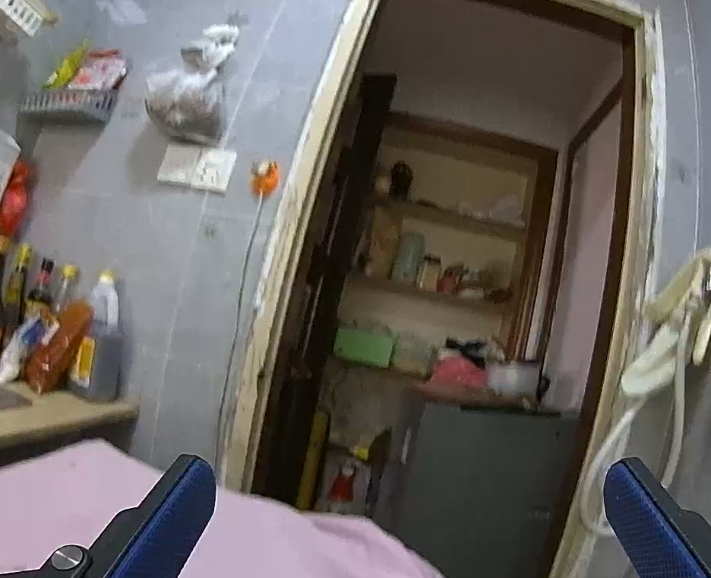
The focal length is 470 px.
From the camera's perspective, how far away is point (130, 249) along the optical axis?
0.922 metres

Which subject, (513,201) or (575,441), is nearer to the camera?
(575,441)

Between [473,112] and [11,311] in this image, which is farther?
[473,112]

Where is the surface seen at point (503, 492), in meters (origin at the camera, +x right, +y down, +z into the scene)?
(0.393, 0.549, 1.135)

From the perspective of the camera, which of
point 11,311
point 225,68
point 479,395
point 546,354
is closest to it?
point 11,311

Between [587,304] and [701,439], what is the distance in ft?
2.926

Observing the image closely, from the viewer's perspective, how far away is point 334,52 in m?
0.949

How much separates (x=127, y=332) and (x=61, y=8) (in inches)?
35.26

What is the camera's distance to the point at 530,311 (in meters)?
2.010

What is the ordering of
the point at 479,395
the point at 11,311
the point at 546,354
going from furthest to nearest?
the point at 546,354 > the point at 479,395 > the point at 11,311

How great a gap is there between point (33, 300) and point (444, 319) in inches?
68.65

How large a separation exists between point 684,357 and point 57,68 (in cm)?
157.9

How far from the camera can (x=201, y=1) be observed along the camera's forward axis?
100.1 cm

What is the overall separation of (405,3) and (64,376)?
5.662ft

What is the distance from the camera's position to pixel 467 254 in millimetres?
2229

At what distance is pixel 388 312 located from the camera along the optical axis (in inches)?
86.73

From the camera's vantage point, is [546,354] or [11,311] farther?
[546,354]

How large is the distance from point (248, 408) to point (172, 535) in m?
0.819

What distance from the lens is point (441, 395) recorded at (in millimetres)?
1251

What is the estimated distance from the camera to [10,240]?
0.932 meters

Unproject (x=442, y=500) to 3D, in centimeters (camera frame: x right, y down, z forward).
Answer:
(22.4, 56.1, 113.7)

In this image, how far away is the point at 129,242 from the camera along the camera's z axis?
36.41 inches

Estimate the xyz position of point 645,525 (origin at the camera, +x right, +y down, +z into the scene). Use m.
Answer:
(0.061, 0.050, 0.077)
